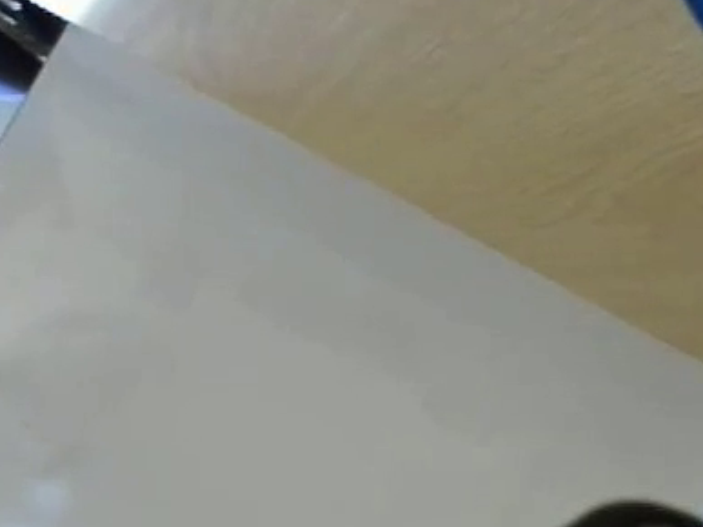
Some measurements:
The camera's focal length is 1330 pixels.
Please tell me the depth of the spot at pixel column 109, row 489 as seen from the camera. Report lengths in centimeters. Round it.
97
How far does the spot at pixel column 473, row 375 lie from the point of view of this shot in centimeters? Round it.
101
The spot at pixel column 578, row 82 and the spot at pixel column 340, row 395: how much farther off is the second one in centimeters? Round it.
50
